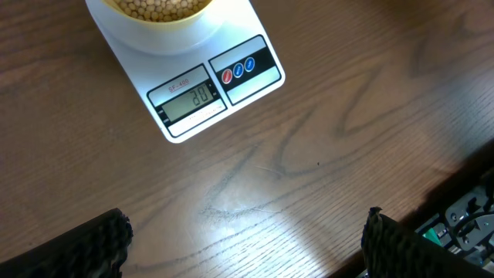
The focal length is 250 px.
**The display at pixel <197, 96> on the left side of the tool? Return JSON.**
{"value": true}

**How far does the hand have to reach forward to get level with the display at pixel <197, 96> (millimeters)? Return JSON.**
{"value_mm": 191}

